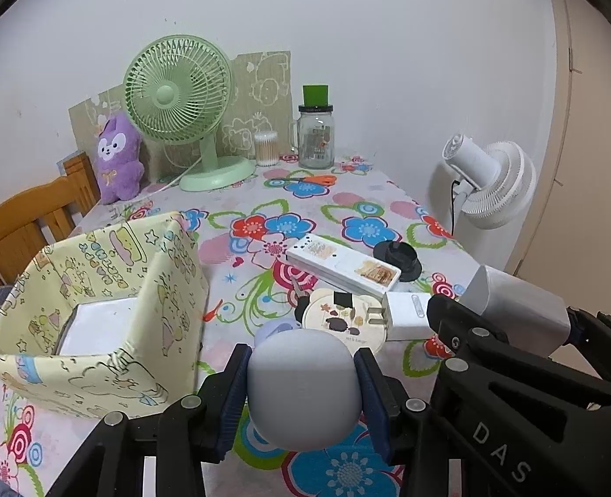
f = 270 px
Question: In terms of distance to the camera, which is greater: the spot at [122, 238] or the green desk fan seen at [180, 103]?
(A) the green desk fan seen at [180, 103] (B) the spot at [122, 238]
Answer: A

Question: Which is closer to the camera if you compare the purple plush toy seen at [116, 160] and the spot at [333, 450]?
(A) the spot at [333, 450] (B) the purple plush toy seen at [116, 160]
Answer: A

Question: Tell me which of the round patterned case seen at [344, 322] and the pale block seen at [517, 307] sits nearer to the lens.
(A) the round patterned case (B) the pale block
Answer: B

Question: The spot at [148, 192] is how far from the camera?
(A) 55 cm (B) 80 cm (C) 38 cm
Answer: A

Question: Determine whether the cotton-swab tub seen at [266, 147] is located at a distance greater than 150 cm from the camera.
(A) No (B) Yes
Answer: A

Question: Pick the farther one: the white rectangular box seen at [342, 266] or the spot at [321, 368].
(A) the spot at [321, 368] (B) the white rectangular box seen at [342, 266]
Answer: B

Question: Tell me which of the black round dish seen at [399, 255] and the white adapter seen at [405, 318] sits nearer to the lens.
(A) the white adapter (B) the black round dish
Answer: A

